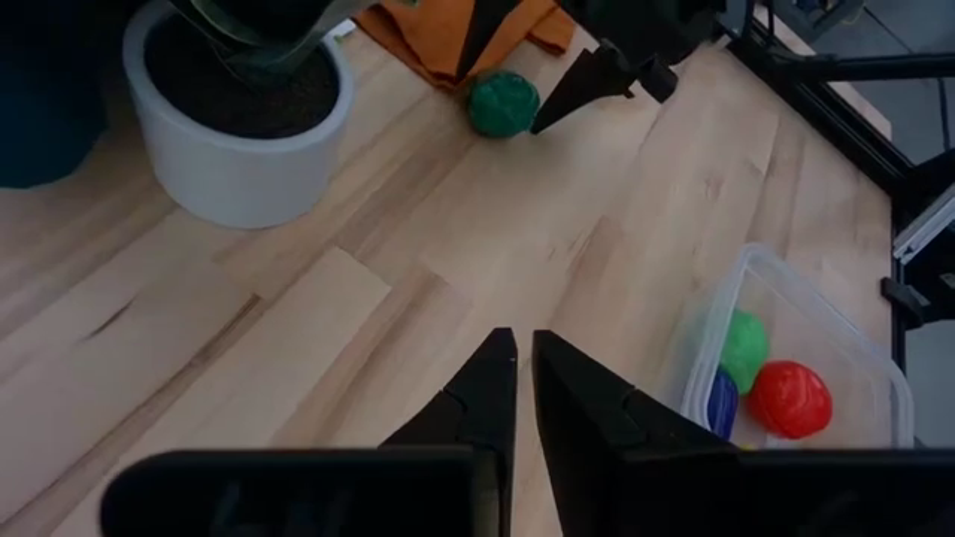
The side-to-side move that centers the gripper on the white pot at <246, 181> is 118 mm to the left.
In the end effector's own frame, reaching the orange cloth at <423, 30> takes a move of 56 mm to the left, 105 mm up and 314 mm forward.
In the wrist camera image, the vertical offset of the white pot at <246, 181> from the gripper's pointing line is 20 mm up.
